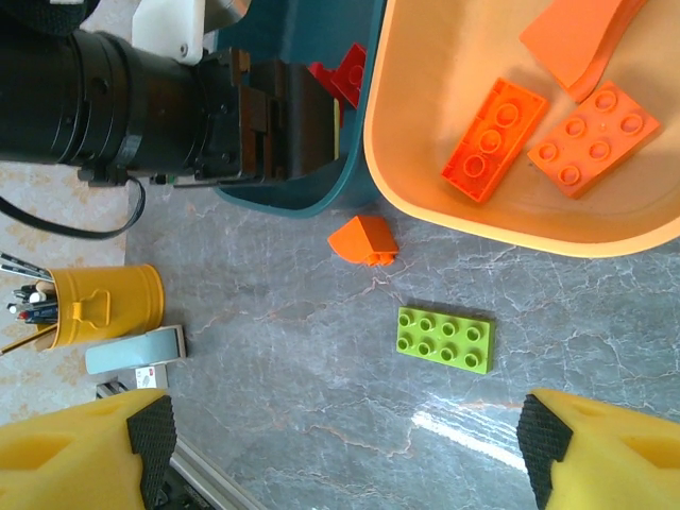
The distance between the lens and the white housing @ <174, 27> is 19.8 cm.
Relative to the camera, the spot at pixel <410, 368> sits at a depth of 29.0 cm.
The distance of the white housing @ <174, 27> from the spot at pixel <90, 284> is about 36.2 cm.
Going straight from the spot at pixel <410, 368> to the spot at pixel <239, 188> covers 18.9 cm.
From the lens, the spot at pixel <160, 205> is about 52.4 cm away.
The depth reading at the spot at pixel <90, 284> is 46.2 cm.
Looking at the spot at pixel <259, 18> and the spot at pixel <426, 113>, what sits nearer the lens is the spot at pixel <426, 113>.
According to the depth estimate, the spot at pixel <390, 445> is 30.1 cm from the camera.
